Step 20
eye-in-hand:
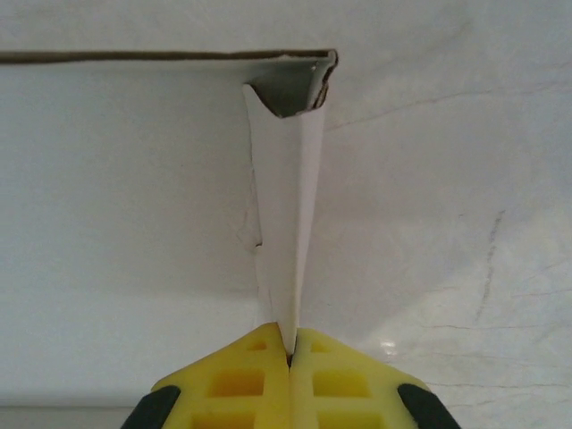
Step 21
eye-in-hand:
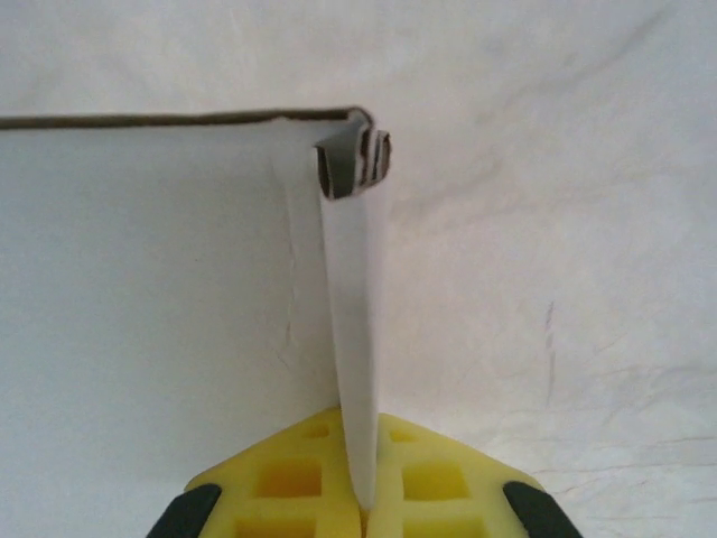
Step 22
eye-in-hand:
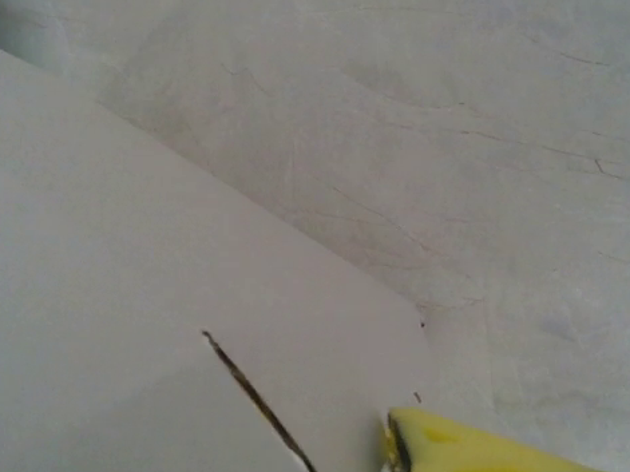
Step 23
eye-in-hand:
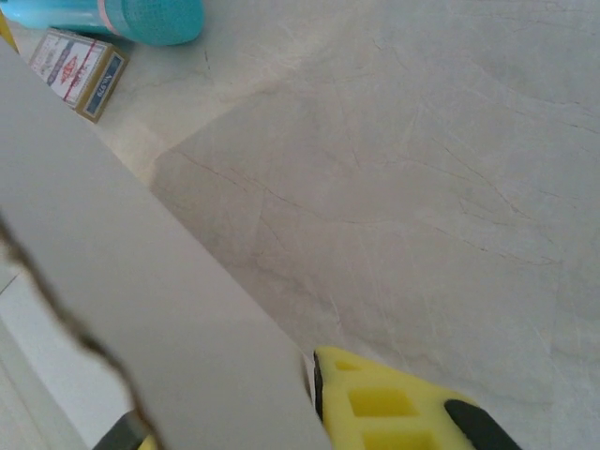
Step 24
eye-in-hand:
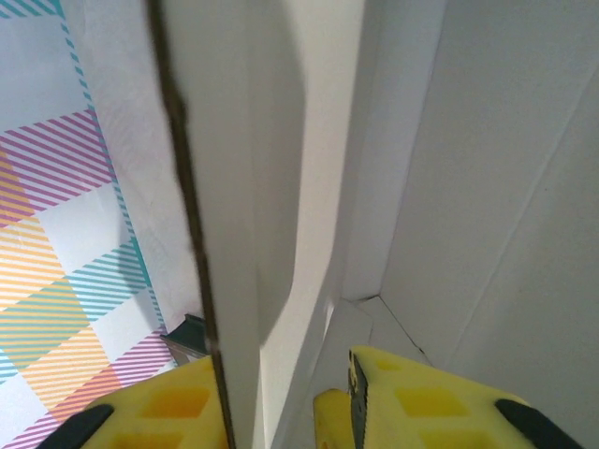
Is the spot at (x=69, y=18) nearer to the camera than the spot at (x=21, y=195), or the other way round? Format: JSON {"answer": "spot at (x=69, y=18)"}
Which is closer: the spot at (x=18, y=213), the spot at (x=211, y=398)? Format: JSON {"answer": "spot at (x=211, y=398)"}
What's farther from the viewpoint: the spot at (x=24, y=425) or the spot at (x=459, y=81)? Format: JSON {"answer": "spot at (x=24, y=425)"}
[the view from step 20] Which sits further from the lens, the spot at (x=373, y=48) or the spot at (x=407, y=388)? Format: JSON {"answer": "spot at (x=373, y=48)"}
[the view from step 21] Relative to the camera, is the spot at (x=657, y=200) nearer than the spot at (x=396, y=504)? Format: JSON {"answer": false}
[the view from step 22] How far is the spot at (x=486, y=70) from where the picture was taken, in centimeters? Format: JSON {"answer_cm": 20.3}
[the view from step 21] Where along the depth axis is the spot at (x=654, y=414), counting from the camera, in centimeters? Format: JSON {"answer_cm": 19.3}
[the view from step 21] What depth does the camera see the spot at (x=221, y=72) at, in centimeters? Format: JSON {"answer_cm": 20.8}
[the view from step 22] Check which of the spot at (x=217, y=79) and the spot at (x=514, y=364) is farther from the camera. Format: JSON {"answer": "spot at (x=217, y=79)"}
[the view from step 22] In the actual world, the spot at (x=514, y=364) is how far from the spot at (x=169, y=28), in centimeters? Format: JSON {"answer_cm": 21.6}
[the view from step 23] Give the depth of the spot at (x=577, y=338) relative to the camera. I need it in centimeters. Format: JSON {"answer_cm": 15.2}
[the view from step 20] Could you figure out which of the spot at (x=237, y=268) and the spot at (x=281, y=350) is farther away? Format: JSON {"answer": "spot at (x=237, y=268)"}
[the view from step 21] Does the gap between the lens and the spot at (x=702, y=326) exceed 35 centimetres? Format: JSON {"answer": false}
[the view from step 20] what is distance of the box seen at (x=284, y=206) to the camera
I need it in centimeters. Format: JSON {"answer_cm": 12.5}
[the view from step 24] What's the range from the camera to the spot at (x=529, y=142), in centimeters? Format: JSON {"answer_cm": 15.3}
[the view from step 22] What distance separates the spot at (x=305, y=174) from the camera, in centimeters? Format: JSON {"answer_cm": 22.5}
